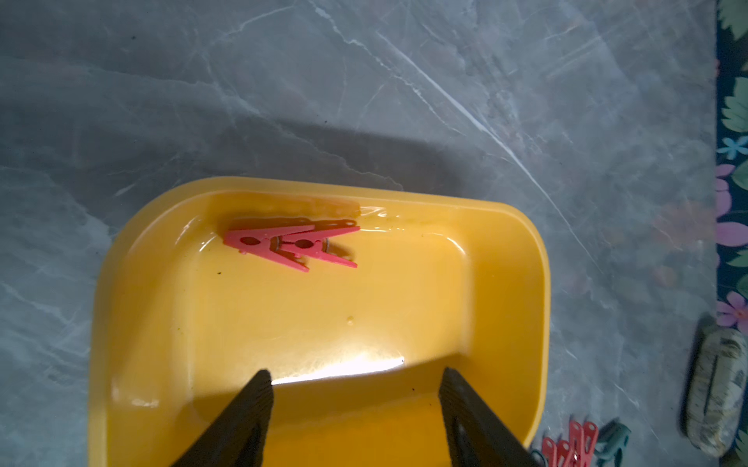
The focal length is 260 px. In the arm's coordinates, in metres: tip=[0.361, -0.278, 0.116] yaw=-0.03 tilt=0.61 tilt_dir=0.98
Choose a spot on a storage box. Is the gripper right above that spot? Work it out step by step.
Storage box: at (307, 316)
Where the gripper would land: (314, 315)
Gap right in the image: about -0.005 m
Gap up in the image: about 0.000 m
Image right, in the arm's axes = (cos(yaw), sin(yaw)) = (cos(-0.03), sin(-0.03)) = (1.000, -0.030)
Image up, in the arm's axes = (-sin(yaw), cos(yaw)) = (0.030, 1.000)
Move = gap right * image right + gap up * image up = -0.005 * (1.000, -0.030) + 0.000 * (0.030, 1.000) = (-0.005, 0.000) m
New position = tip + move = (0.361, -0.278) + (-0.005, 0.000) = (0.356, -0.278) m
Length of the move = sqrt((-0.005)^2 + 0.000^2) = 0.005 m
Lined up (within 0.02 m)? 0.005 < 0.02, so yes
